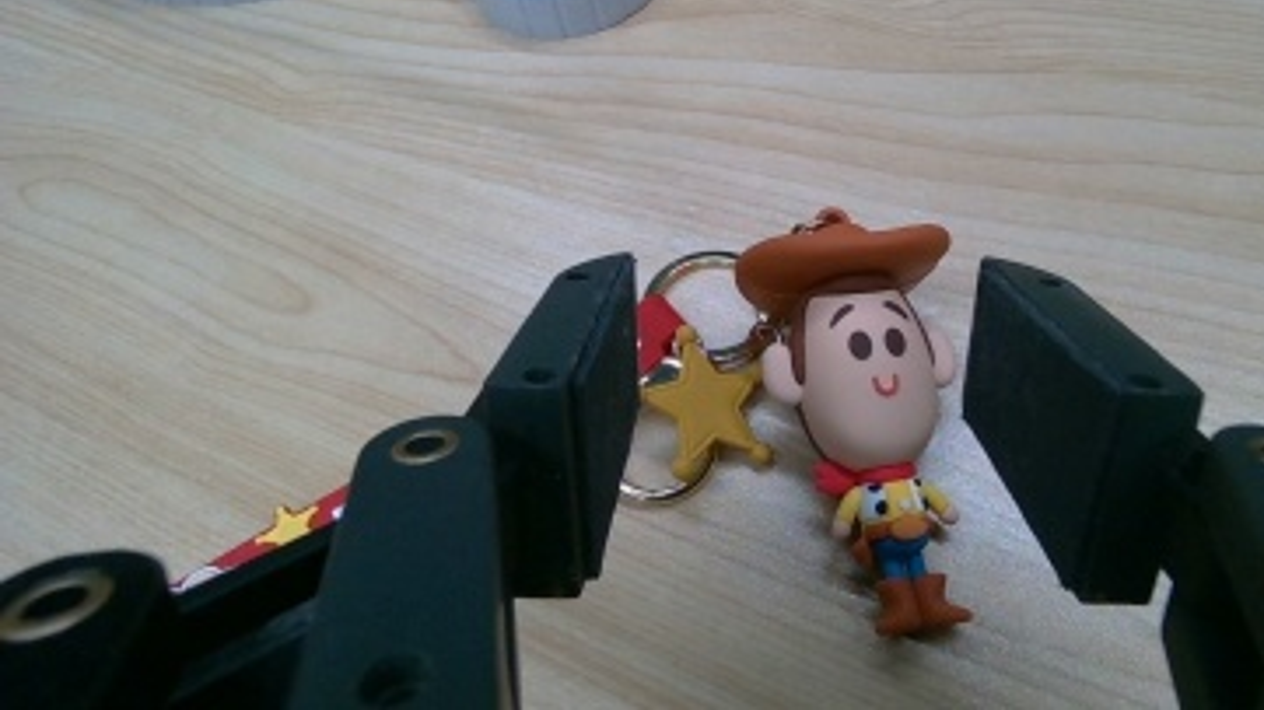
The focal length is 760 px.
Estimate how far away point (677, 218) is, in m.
0.182
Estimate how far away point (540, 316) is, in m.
0.087
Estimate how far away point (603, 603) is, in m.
0.133
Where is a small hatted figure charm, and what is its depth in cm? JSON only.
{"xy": [859, 368], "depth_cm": 13.1}
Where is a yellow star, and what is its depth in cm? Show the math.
Position in the image: (702, 400)
Edge pixels: (687, 325), (715, 444)
Span in pixels = √((715 − 687)² + (444 − 325)²) = 122 px
Actual span ≈ 2.4 cm
Distance = focal length × actual span ÷ span in pixels = 760 × 2.4 ÷ 122 = 15.0 cm
